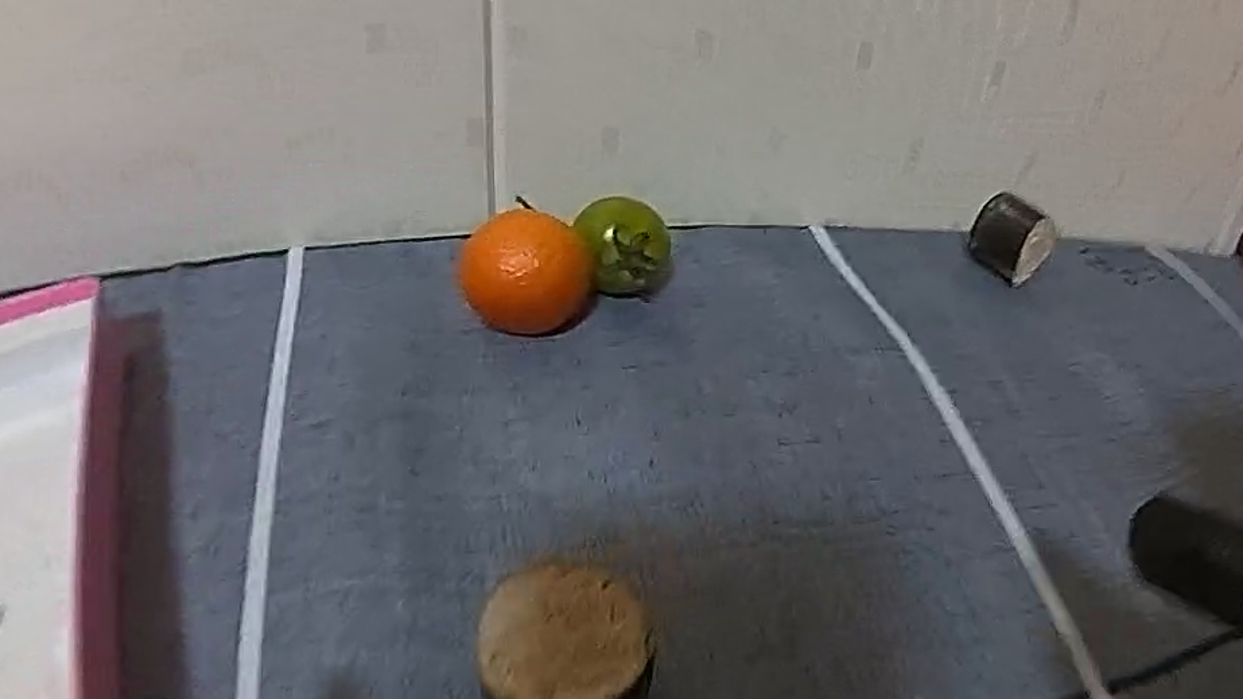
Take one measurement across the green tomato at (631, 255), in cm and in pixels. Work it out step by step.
Actual size ≈ 3.3 cm
Endpoints: (609, 196), (645, 292)
Size in the image = √((645 - 609)² + (292 - 196)²) = 103 px
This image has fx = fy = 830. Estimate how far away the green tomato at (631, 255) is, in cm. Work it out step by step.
Depth = focal length × actual size / size in the image = 830 × 3.3 / 103 = 26.6 cm
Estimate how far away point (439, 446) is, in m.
0.22
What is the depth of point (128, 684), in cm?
16.7
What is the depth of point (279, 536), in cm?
19.7
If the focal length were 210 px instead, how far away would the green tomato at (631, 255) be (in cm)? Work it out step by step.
Depth = focal length × actual size / size in the image = 210 × 3.3 / 103 = 6.7 cm
